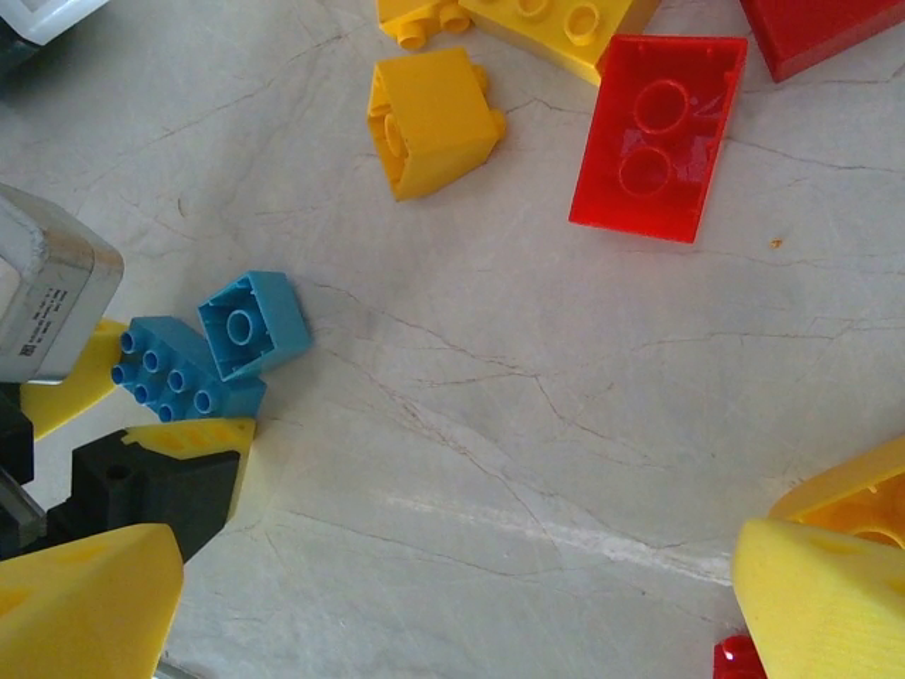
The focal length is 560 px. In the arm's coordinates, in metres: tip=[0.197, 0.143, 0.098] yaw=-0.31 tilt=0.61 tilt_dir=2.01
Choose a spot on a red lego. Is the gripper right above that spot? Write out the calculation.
Red lego: pixel (658, 135)
Spot straight below the gripper: (577, 445)
Gap right in the image ≈ 0.028 m
Gap up in the image ≈ 0.084 m
Image right, in the arm's axes = (cos(yaw), sin(yaw)) = (cos(-0.31), sin(-0.31)) = (0.952, -0.305)
Image up, in the arm's axes = (-sin(yaw), cos(yaw)) = (0.305, 0.952)
Move = gap right × image right + gap up × image up = 0.028 × (0.952, -0.305) + 0.084 × (0.305, 0.952) = (0.052, 0.071) m
Goal = tip + move = (0.197, 0.143) + (0.052, 0.071) = (0.249, 0.214) m
Length of the move = √(0.052² + 0.071²) = 0.088 m
Lined up (within 0.02 m)? 0.088 ≥ 0.02, so no
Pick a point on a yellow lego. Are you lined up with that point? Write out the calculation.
Yellow lego: pixel (431, 120)
Spot straight below the gripper: (577, 445)
Gap right in the image ≈ -0.034 m
Gap up in the image ≈ 0.097 m
Image right, in the arm's axes = (cos(yaw), sin(yaw)) = (cos(-0.31), sin(-0.31)) = (0.952, -0.305)
Image up, in the arm's axes = (-sin(yaw), cos(yaw)) = (0.305, 0.952)
Move = gap right × image right + gap up × image up = -0.034 × (0.952, -0.305) + 0.097 × (0.305, 0.952) = (-0.003, 0.103) m
Goal = tip + move = (0.197, 0.143) + (-0.003, 0.103) = (0.194, 0.246) m
Length of the move = √((-0.003)² + 0.103²) = 0.103 m
Lined up (within 0.02 m)? 0.103 ≥ 0.02, so no
